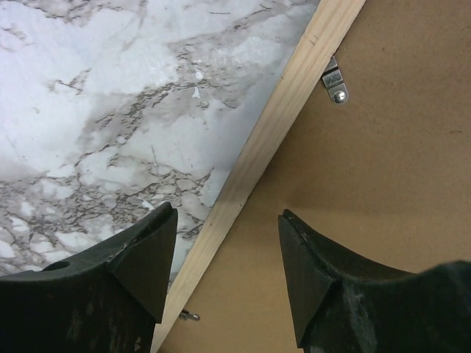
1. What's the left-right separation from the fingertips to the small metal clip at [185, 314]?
The TCP must translate sideways to align with the small metal clip at [185, 314], by 36 millimetres to the left.
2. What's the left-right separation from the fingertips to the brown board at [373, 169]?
The TCP must translate sideways to align with the brown board at [373, 169], by 74 millimetres to the right.
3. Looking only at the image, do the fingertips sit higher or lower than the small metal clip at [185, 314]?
The fingertips are higher in the image.
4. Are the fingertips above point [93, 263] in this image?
Yes.
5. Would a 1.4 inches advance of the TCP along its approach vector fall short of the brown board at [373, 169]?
No.
